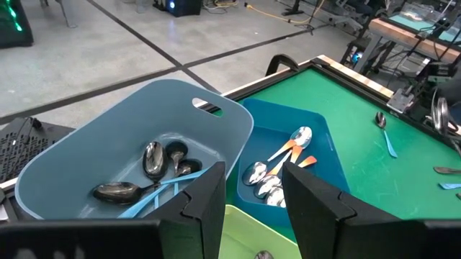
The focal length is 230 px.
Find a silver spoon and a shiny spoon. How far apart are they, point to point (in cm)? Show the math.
Silver spoon: at (255, 172), depth: about 43.2 cm
Shiny spoon: at (176, 148), depth: about 41.5 cm
Difference in the image plane: about 14.8 cm
Depth difference = 43.2 - 41.5 = 1.7 cm
Distance = sqrt(difference in the image plane^2 + depth difference^2) = sqrt(14.8^2 + 1.7^2) = 14.9 cm
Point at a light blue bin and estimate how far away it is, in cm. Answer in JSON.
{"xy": [95, 157], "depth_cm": 31.2}
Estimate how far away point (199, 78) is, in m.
2.08
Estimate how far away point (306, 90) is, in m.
0.72
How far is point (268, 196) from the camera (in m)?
0.40
